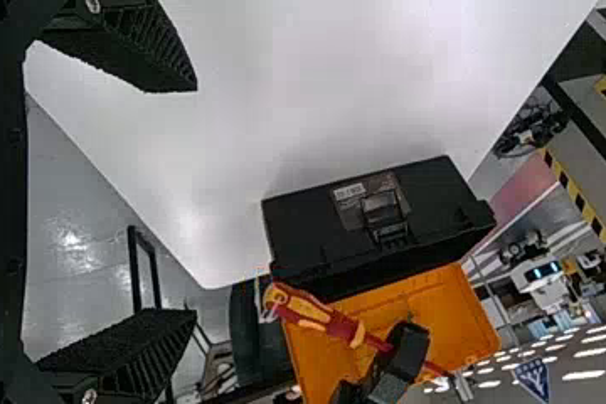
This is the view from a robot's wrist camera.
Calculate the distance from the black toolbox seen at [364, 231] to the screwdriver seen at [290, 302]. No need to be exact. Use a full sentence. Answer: The direct distance between the black toolbox seen at [364, 231] and the screwdriver seen at [290, 302] works out to 225 millimetres.
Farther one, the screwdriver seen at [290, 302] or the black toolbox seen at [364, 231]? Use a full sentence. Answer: Of the pair the screwdriver seen at [290, 302] and the black toolbox seen at [364, 231], the one farther out is the black toolbox.
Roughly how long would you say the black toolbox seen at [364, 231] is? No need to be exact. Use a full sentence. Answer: The overall length of the black toolbox seen at [364, 231] works out to 335 millimetres.
